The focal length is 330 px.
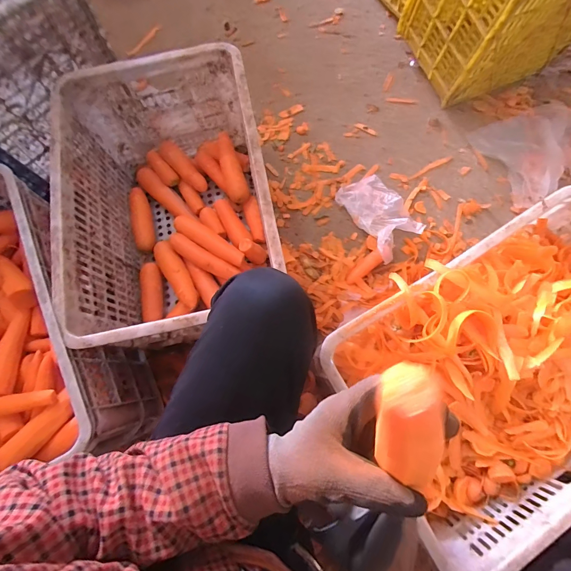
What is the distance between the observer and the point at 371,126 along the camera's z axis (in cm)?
87.5

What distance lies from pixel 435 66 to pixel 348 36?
0.284m

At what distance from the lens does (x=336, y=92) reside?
0.905m

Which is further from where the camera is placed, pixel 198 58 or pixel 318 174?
pixel 318 174

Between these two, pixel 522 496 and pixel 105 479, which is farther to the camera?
pixel 522 496

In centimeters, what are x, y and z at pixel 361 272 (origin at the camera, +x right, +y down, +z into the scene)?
(17.5, -3.0, 75.6)

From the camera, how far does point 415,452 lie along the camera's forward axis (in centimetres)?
19.2

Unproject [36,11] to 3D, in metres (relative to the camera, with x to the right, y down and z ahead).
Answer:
(-0.444, -0.489, 0.584)

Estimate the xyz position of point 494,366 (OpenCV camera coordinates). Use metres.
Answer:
(0.301, 0.116, 0.472)

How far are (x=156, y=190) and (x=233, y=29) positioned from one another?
0.577m

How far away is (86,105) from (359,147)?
2.040ft

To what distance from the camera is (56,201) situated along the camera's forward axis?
1.745ft

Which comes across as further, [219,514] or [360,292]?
[360,292]

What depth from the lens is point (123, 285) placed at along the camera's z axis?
667 mm

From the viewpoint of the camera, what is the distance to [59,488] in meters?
0.255

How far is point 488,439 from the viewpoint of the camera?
487mm

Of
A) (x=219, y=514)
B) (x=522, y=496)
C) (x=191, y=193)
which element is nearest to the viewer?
(x=219, y=514)

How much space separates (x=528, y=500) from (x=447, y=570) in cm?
16.3

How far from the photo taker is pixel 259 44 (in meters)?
0.940

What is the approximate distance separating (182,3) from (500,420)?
1265 mm

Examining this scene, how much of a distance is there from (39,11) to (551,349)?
101.2 centimetres

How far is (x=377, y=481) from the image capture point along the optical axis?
0.745ft

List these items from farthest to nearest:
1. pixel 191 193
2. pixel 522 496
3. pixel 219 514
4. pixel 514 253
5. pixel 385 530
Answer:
pixel 191 193 → pixel 514 253 → pixel 522 496 → pixel 385 530 → pixel 219 514
